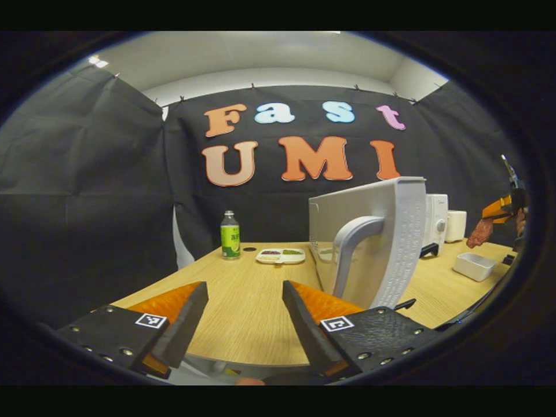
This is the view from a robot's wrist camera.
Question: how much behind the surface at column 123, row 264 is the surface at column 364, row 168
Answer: Approx. 28.4 cm

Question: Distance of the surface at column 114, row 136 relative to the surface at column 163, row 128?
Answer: Approx. 45.1 cm

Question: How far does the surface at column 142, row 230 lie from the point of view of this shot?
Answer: Approx. 71.1 cm

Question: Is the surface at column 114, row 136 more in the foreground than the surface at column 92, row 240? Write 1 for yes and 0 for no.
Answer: 0

